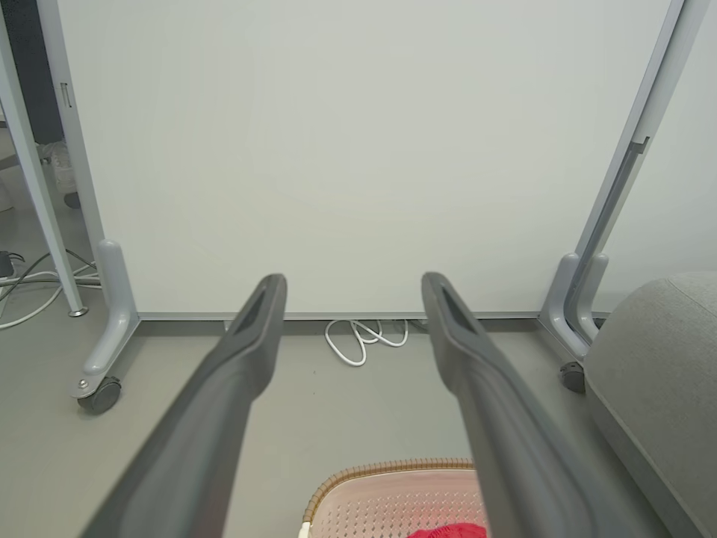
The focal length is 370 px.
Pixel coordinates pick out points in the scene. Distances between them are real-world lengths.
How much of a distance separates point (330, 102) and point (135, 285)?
0.521 metres

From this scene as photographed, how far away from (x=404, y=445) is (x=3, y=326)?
908 millimetres

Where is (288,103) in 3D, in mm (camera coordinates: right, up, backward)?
(-113, 271, -588)

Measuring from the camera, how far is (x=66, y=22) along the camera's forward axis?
0.499m

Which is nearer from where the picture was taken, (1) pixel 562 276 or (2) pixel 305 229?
(2) pixel 305 229

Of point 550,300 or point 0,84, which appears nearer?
point 0,84

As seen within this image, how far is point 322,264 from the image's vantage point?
2.459ft

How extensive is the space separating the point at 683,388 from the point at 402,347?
1.667ft

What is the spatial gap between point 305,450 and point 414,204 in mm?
480

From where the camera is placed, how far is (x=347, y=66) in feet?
1.866

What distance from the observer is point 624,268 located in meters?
0.846

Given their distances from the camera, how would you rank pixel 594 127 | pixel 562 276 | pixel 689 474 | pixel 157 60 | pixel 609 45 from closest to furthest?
pixel 689 474
pixel 157 60
pixel 609 45
pixel 594 127
pixel 562 276

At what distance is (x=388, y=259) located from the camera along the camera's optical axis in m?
0.759

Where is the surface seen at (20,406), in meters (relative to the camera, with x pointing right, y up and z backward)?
(-0.600, -0.246, -0.638)

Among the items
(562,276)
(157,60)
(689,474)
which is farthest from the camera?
(562,276)

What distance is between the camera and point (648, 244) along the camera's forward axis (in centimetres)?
81.3

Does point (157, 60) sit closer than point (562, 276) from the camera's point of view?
Yes

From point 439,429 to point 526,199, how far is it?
477 mm

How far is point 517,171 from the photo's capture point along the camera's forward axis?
68.9 centimetres

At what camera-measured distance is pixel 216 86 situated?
1.848 feet

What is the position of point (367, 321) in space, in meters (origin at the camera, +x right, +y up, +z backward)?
(0.023, -0.131, -0.917)

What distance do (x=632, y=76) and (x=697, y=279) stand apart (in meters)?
0.374

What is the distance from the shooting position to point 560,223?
0.758 meters
